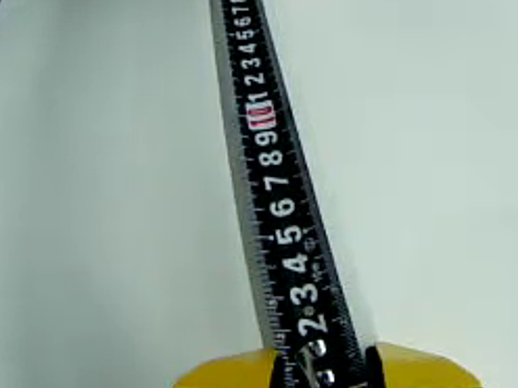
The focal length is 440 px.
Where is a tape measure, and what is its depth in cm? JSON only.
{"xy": [291, 265], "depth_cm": 13.0}
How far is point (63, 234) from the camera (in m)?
0.15
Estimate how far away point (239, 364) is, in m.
0.09
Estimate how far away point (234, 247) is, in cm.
15.1
